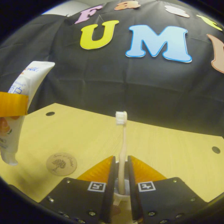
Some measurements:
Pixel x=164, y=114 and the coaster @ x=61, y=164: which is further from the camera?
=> pixel x=164, y=114
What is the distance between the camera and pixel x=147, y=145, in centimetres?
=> 30.9 cm
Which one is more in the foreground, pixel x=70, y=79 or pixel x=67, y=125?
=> pixel x=67, y=125
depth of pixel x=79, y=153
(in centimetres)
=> 26.6 cm
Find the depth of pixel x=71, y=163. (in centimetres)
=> 22.1 cm
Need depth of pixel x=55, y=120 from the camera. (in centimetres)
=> 43.9 cm
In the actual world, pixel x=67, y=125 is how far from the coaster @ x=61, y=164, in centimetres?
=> 21.8 cm
